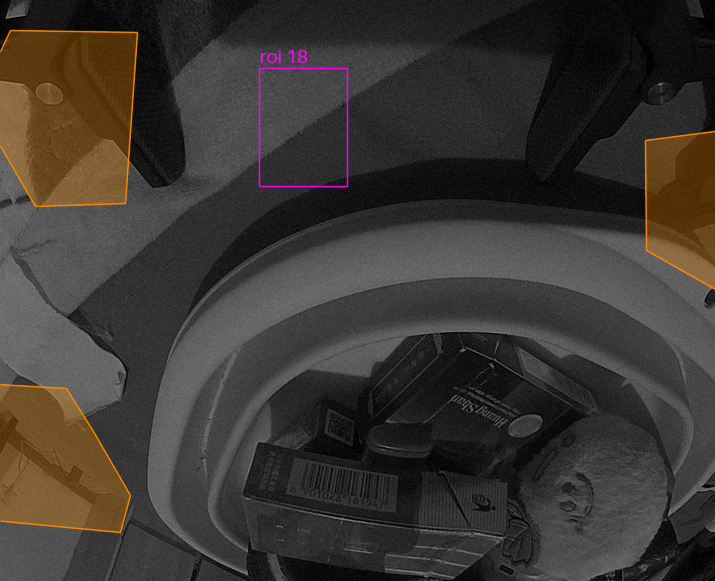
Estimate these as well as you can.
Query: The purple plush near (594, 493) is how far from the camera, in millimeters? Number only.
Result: 115
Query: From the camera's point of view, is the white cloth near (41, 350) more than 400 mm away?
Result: No
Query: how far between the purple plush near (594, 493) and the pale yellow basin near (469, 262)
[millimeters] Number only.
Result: 99
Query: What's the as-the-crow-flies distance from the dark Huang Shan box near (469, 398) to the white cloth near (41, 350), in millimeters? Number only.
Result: 192
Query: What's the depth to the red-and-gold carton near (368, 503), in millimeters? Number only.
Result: 119
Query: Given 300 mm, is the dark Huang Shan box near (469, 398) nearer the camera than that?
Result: Yes
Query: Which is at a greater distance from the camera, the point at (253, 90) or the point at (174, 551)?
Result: point at (174, 551)
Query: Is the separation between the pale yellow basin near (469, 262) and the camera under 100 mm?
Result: Yes
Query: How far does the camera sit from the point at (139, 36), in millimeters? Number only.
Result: 89
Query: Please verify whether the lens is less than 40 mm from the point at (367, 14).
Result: No
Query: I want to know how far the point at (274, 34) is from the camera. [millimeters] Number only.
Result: 91
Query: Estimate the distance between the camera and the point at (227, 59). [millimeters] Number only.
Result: 95
